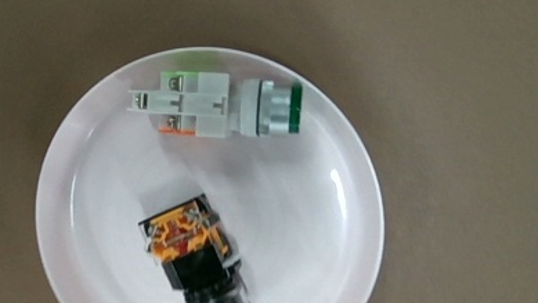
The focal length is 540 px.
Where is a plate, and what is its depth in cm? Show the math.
Location: (296, 197)
Opposite edges: (36, 220), (382, 220)
Size in the image = 382 - 36 = 346 px
Actual size ≈ 18.4 cm
Depth = focal length × actual size / size in the image = 540 × 18.4 / 346 = 28.7 cm
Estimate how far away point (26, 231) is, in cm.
32.0
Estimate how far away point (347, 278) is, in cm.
27.6
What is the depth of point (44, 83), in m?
0.302
